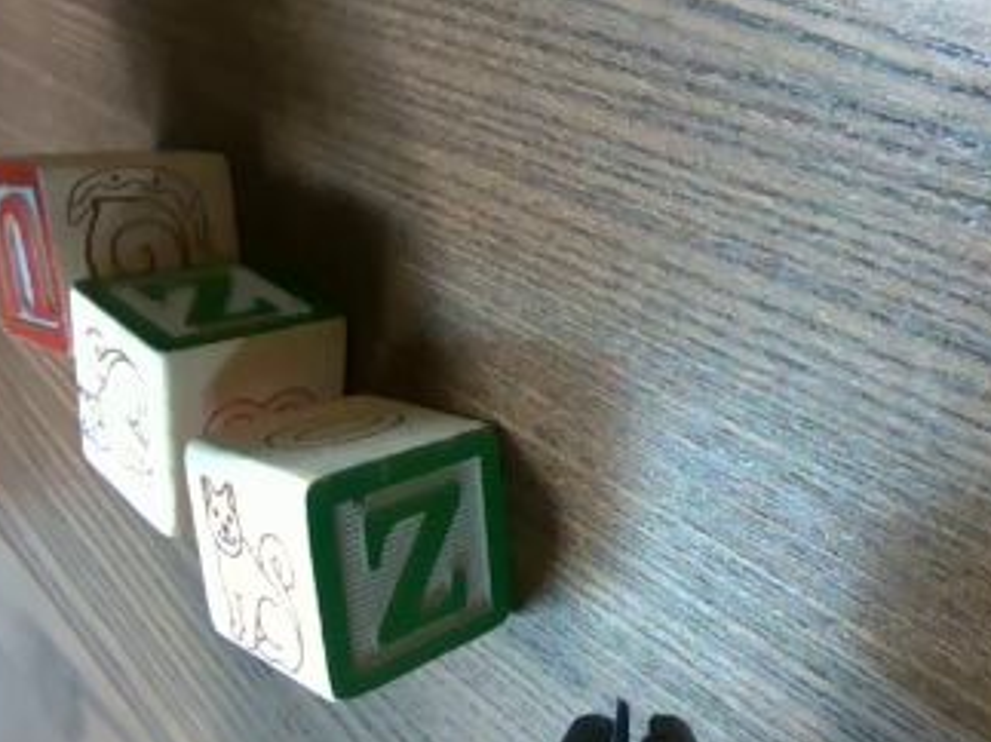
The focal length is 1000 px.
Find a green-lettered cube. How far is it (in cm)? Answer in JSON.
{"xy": [345, 489], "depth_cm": 11.9}
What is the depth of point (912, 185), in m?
0.089
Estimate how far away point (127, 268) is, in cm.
15.5
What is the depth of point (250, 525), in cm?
12.5
